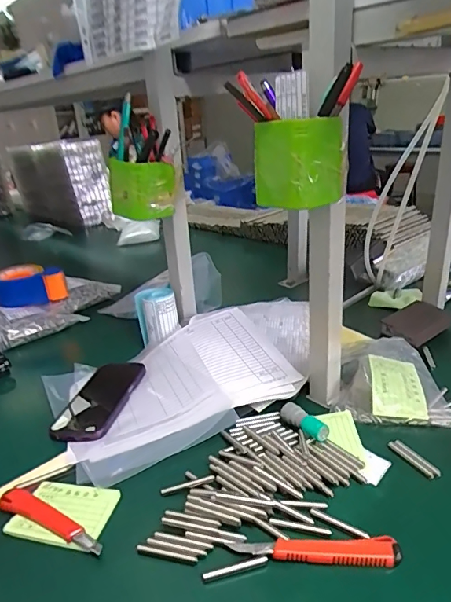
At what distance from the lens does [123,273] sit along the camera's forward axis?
5.053ft

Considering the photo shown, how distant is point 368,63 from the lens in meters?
0.479

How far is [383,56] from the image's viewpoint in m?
0.489

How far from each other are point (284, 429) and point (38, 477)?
0.296m

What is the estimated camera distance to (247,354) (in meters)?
0.680

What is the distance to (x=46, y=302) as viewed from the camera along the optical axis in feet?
3.164

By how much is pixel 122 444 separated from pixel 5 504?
0.137m

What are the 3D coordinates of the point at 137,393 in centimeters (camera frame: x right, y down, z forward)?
(-12.9, 13.5, 65.5)

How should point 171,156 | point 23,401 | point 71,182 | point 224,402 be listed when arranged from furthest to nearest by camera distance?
point 71,182 → point 23,401 → point 171,156 → point 224,402

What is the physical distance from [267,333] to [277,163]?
353 millimetres

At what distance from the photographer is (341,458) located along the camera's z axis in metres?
0.508

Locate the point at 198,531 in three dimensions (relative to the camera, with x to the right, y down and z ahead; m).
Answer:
(-0.026, 0.223, 0.433)

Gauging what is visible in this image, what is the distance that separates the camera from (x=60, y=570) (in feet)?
1.360

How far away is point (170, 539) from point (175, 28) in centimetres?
58.0

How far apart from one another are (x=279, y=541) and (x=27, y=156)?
1.958m

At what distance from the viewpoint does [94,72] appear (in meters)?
0.818

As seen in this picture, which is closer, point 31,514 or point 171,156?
point 31,514

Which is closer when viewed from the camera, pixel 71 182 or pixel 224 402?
pixel 224 402

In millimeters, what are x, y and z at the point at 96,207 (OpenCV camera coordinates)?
(-519, -374, 1800)

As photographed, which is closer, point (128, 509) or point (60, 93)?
point (128, 509)

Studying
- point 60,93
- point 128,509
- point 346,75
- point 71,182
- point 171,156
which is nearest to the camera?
point 346,75

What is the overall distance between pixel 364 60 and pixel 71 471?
0.560m

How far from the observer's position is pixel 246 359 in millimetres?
668
